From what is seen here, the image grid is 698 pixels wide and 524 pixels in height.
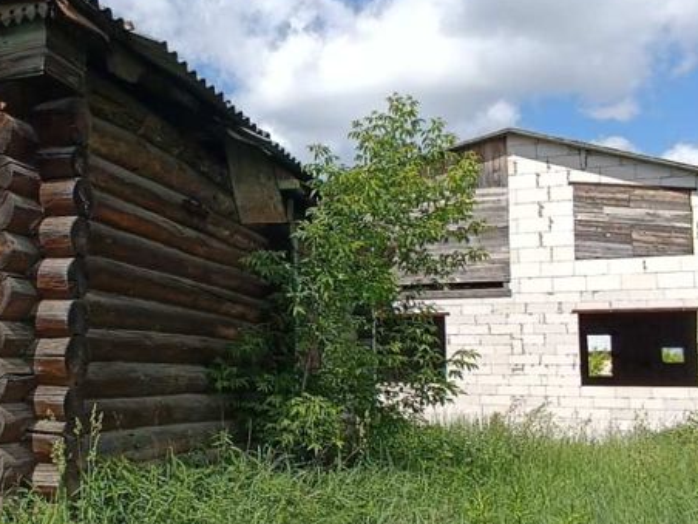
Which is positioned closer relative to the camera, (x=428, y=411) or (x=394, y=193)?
(x=394, y=193)

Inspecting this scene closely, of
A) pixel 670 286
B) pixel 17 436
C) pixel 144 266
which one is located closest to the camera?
pixel 17 436

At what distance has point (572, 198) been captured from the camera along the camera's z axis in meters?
14.8

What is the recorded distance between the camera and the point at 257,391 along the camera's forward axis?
8.29 meters

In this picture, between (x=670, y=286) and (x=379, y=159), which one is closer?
(x=379, y=159)

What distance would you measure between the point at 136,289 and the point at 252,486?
203cm

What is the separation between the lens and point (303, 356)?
27.8 ft

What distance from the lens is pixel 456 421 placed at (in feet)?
44.7

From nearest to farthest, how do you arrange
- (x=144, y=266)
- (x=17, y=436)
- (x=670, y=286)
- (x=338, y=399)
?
(x=17, y=436) < (x=144, y=266) < (x=338, y=399) < (x=670, y=286)

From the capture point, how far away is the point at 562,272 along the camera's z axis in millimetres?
14636

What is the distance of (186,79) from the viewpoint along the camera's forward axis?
22.4ft

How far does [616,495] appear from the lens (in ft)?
22.4

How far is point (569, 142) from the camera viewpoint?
14.8m

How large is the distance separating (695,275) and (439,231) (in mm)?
7625

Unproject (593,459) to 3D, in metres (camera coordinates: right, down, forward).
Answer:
(2.71, 2.27, 9.17)

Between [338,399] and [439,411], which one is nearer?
[338,399]

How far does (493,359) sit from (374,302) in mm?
7146

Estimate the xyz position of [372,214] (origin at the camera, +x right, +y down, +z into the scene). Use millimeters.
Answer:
(213, -511, 8177)

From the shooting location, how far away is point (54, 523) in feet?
13.8

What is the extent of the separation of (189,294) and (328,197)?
1.93m

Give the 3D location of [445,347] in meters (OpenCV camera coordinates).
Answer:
(1.80, 1.69, 15.29)

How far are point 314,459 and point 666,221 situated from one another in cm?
921

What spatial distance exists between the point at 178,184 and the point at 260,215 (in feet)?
4.95
